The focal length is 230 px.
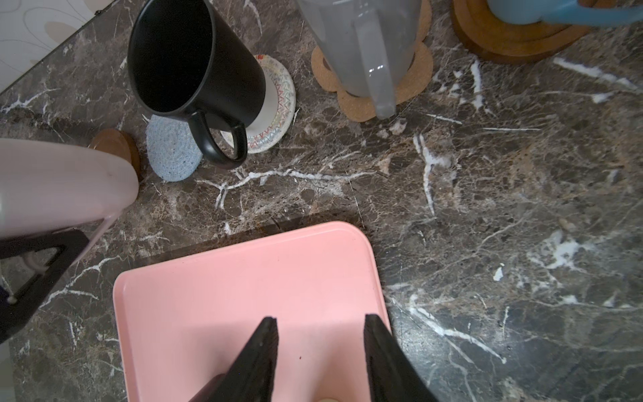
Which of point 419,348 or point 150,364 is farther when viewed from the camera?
point 150,364

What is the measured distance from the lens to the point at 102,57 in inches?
14.16

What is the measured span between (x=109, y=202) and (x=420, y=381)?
0.305 m

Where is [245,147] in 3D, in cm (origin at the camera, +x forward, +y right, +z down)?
(21.1, -7.0, -4.5)

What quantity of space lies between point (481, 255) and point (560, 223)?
0.060m

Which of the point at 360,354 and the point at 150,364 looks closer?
the point at 360,354

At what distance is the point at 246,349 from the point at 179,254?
0.946ft

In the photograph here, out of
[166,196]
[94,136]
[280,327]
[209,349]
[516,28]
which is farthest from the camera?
[94,136]

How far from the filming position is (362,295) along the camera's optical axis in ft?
0.734

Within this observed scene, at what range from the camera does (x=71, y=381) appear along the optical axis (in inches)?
15.09

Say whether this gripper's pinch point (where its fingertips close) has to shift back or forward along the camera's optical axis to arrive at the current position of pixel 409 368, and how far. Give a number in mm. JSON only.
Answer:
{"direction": "back", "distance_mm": 29}

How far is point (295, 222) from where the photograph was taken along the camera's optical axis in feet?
0.822

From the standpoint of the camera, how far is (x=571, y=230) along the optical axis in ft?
0.573

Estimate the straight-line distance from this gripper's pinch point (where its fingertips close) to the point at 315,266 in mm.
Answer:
145

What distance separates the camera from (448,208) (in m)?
0.202

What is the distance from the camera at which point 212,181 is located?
0.288 m

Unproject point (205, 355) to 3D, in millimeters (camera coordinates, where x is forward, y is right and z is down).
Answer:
(286, -147, 186)

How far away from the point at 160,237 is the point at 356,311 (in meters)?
0.282

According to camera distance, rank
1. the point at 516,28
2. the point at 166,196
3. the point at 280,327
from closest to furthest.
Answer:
the point at 516,28
the point at 280,327
the point at 166,196

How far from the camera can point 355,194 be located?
22.9 centimetres

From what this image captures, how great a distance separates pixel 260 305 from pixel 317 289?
7.5 cm

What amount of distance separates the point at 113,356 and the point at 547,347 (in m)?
0.543

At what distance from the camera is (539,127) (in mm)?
182

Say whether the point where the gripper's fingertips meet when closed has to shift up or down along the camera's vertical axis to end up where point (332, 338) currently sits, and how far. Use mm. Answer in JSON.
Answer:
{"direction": "down", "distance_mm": 84}

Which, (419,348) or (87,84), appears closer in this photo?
(419,348)

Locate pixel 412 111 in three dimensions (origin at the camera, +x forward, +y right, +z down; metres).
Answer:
(0.212, 0.086, -0.077)

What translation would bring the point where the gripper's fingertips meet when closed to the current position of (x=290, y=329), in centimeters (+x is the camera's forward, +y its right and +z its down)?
(15.4, -3.3, 8.4)
